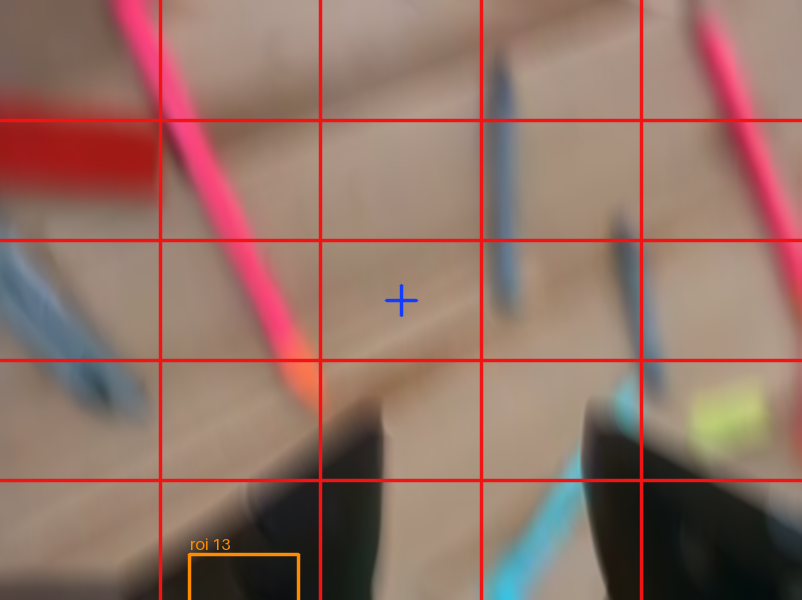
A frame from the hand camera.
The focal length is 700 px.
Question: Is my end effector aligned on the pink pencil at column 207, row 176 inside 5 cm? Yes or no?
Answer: no

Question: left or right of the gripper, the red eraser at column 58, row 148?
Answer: left

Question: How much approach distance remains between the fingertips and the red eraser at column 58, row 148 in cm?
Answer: 10

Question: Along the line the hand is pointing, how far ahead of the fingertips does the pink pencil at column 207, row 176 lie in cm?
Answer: 11

